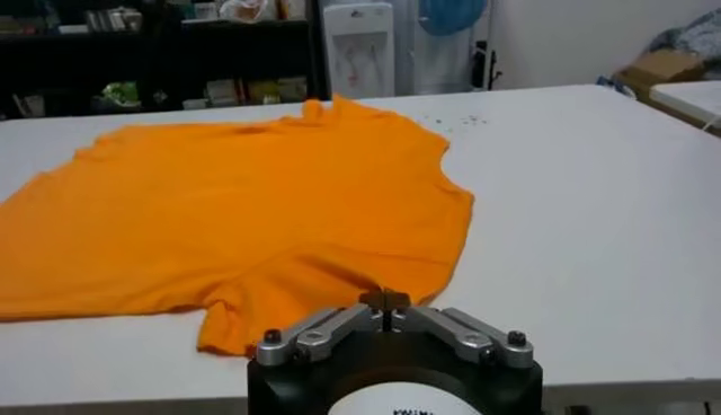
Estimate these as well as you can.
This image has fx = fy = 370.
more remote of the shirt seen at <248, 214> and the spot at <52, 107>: The spot at <52, 107>.
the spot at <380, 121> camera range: 581 millimeters.
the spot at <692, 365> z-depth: 217 millimeters.
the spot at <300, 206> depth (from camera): 391 millimeters.
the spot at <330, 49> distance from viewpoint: 1614 millimeters.
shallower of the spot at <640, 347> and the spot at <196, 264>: The spot at <640, 347>.
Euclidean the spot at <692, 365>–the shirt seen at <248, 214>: 366 millimeters.
